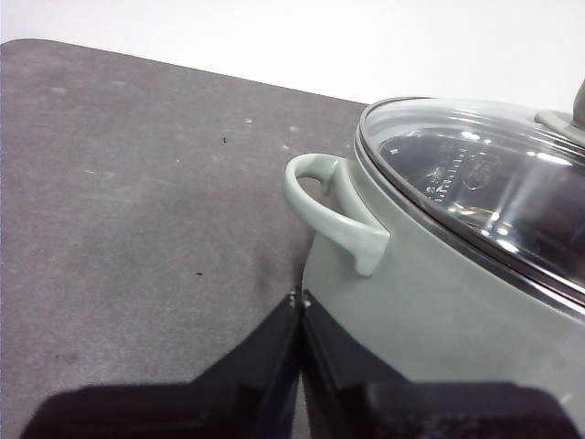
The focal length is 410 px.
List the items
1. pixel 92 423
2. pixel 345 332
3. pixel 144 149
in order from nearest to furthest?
pixel 92 423, pixel 345 332, pixel 144 149

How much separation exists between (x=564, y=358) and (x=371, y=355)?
94 millimetres

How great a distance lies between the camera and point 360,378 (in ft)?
0.261

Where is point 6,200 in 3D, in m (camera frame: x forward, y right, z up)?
(0.329, -0.231, 0.015)

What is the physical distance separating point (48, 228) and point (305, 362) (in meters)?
0.281

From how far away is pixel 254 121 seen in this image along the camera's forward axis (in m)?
0.579

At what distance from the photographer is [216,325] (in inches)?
10.68

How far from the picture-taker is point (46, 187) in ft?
1.159

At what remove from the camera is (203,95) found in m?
0.620

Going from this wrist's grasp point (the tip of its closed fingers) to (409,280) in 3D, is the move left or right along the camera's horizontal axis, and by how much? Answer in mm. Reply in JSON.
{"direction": "right", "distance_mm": 44}

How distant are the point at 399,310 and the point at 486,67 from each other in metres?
0.727

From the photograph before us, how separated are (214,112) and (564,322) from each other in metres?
0.515

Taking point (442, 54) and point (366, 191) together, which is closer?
point (366, 191)

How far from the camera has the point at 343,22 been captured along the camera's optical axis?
2.307 feet

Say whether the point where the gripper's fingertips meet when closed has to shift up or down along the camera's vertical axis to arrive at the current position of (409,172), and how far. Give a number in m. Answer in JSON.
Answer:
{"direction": "up", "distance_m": 0.060}

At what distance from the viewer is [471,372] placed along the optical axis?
0.529ft

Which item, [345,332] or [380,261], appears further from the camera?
[380,261]

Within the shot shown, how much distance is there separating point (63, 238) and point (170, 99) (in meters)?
0.329

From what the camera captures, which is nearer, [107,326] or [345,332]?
[345,332]

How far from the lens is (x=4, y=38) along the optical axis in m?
0.674

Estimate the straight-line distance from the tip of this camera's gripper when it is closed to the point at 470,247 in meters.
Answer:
0.064

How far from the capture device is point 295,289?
0.314 m

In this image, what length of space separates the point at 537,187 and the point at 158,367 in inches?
11.64

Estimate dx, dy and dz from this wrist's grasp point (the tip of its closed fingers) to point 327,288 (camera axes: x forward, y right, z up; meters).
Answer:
(0.081, 0.015, -0.009)

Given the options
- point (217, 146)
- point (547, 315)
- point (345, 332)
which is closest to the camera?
point (345, 332)

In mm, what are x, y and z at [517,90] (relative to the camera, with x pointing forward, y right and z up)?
(785, 411, 245)

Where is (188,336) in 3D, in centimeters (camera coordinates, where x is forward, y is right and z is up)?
(26.0, -6.9, -7.3)
